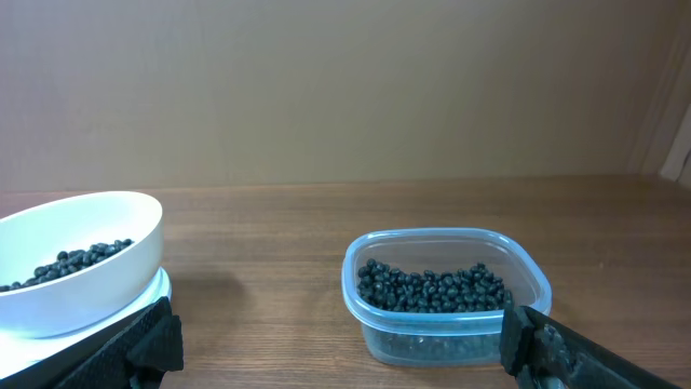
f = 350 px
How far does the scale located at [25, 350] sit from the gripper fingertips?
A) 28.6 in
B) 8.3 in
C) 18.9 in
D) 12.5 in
D) 12.5 in
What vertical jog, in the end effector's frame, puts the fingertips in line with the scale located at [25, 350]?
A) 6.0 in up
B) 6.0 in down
B) 6.0 in down
